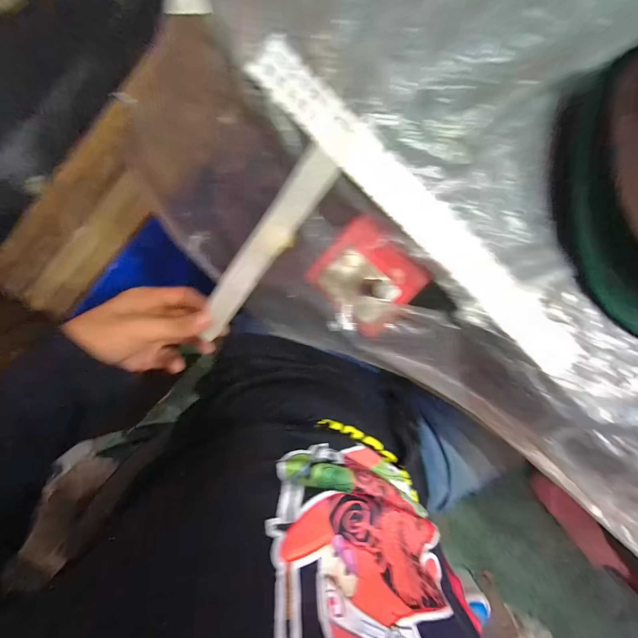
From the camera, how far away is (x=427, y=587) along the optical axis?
238mm

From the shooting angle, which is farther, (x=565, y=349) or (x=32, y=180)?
(x=32, y=180)

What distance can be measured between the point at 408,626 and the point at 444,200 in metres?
0.284

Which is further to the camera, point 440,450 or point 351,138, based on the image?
point 440,450

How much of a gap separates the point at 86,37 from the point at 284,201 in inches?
21.61

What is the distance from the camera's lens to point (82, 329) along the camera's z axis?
24.4cm

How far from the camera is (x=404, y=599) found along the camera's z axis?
0.213 metres

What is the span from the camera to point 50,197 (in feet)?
1.941

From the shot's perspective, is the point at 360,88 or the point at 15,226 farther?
the point at 15,226

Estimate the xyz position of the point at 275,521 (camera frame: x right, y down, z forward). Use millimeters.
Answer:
(-27, 128, 193)

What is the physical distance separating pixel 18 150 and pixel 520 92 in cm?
73.2

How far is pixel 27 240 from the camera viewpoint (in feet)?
1.984

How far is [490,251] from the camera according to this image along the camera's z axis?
0.747 ft

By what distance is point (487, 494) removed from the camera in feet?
4.509

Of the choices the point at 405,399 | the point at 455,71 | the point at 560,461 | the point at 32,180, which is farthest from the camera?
the point at 32,180

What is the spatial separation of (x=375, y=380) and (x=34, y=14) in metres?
0.706

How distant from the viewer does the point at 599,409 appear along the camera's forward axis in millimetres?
252

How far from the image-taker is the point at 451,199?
0.221 m

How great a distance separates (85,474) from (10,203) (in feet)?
1.837

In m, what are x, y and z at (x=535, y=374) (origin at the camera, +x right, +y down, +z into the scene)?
(0.174, 0.045, 0.246)

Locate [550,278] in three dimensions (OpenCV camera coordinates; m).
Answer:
(0.178, -0.031, 0.235)

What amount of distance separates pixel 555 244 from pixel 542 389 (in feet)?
0.378

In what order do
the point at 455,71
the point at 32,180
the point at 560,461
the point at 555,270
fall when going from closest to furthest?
the point at 455,71 → the point at 555,270 → the point at 560,461 → the point at 32,180
